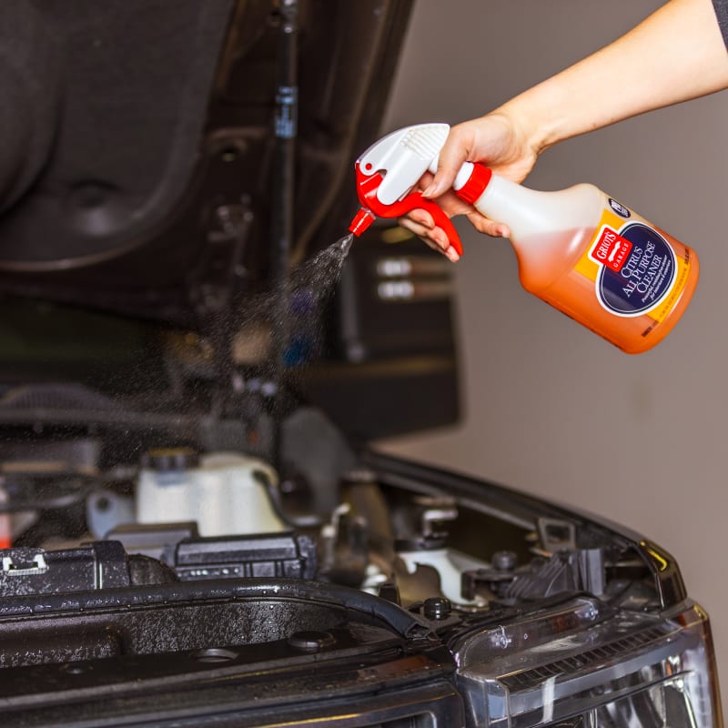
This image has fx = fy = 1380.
1. What's the range from the camera to the spray bottle in cm? No need to be exact. Format: JSON
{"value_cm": 111}
2. What's the range from the camera to the fluid reservoir seen at (x=207, y=491) in cm? No need to be exact. Format: JSON
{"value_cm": 149}
3. What's the range from the camera to the trigger sprayer head seen at (x=399, y=178) in cm? No need to be exact. Format: JSON
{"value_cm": 107}
4. What's the range from the camera to the spot at (x=600, y=615) in cm? No need to be exact. Format: JSON
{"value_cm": 112}
5. What's the range from the camera to the spot at (x=337, y=192) in cm? No need to be exact. Format: JSON
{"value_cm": 166}
6. What's the range from the camera to the spot at (x=70, y=601) in cm? No need to be exact. Format: JSON
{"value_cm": 103}
